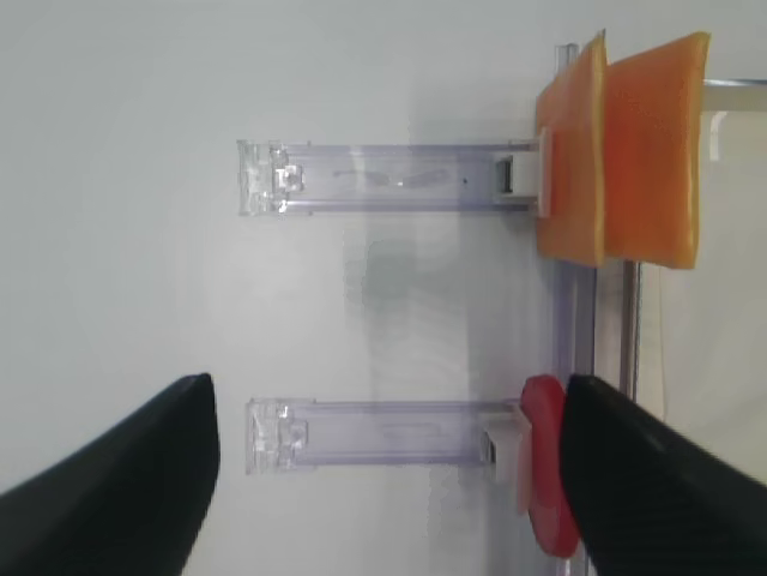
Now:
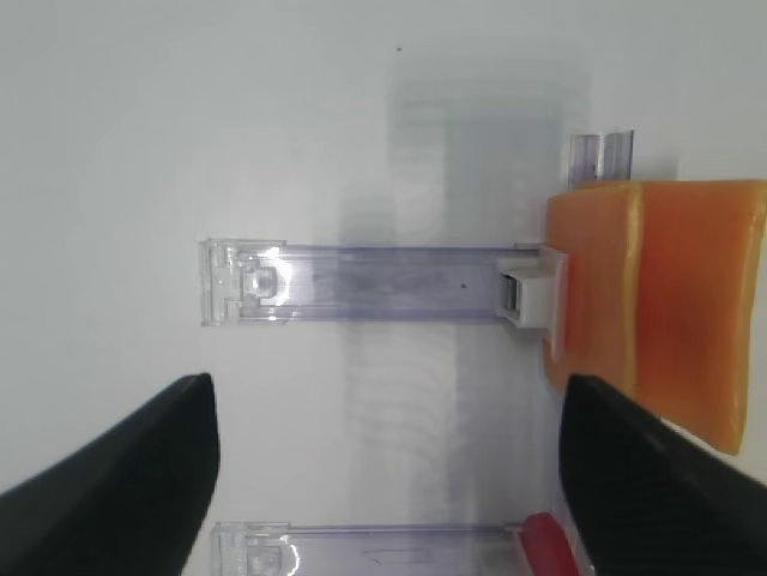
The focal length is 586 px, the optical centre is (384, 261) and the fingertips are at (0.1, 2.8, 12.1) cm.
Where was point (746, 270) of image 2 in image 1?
[691, 106]
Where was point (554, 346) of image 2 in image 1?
[541, 211]
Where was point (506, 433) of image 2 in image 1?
[505, 315]
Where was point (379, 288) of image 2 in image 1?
[392, 183]
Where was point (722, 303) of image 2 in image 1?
[675, 138]
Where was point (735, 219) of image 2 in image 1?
[682, 68]
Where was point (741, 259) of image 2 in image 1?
[687, 98]
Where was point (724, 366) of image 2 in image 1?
[678, 190]
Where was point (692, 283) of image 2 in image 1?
[651, 129]
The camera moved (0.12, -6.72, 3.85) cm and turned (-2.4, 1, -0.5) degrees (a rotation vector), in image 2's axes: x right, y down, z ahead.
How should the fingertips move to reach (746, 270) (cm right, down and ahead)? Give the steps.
Match in image 1: (691, 106)
Lens distortion: small
With the camera's turn undone = (691, 106) rotated by (2.4, -1, 0.5) degrees = (683, 84)
Shift in y = 84 - 270 = -186 px
Pixels from centre = 84 - 261 = -177 px
Depth = (focal length * move down - pixels from centre * move ahead) / shift = (586 * (-6.72) - (-177) * 3.85) / (-186) = (-3937.92 - (-681.45)) / (-186) = -3256.47 / (-186) = 17.5 cm
Right of the camera = (x - centre x) * depth / focal length = (746 - 384) * 17.5 / 586 = 10.8 cm
Down from the camera = (y - centre y) * depth / focal length = (270 - 261) * 17.5 / 586 = 0.3 cm
Offset = (right, down, depth) - fingertips = (10.8, 0.3, 17.5) - (0.1, 2.8, 12.1) = (10.7, -2.5, 5.4) cm
Between the fingers? no
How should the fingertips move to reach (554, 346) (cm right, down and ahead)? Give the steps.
Match in image 1: (541, 211)
Lens distortion: small
With the camera's turn undone = (541, 211) rotated by (2.4, -1, 0.5) degrees = (531, 188)
Shift in y = 188 - 346 = -158 px
Pixels from centre = 188 - 261 = -73 px
Depth = (focal length * move down - pixels from centre * move ahead) / shift = (586 * (-6.72) - (-73) * 3.85) / (-158) = (-3937.92 - (-281.05)) / (-158) = -3656.87 / (-158) = 23.1 cm
Right of the camera = (x - centre x) * depth / focal length = (554 - 384) * 23.1 / 586 = 6.7 cm
Down from the camera = (y - centre y) * depth / focal length = (346 - 261) * 23.1 / 586 = 3.4 cm
Offset = (right, down, depth) - fingertips = (6.7, 3.4, 23.1) - (0.1, 2.8, 12.1) = (6.6, 0.6, 11.0) cm
Between the fingers? no
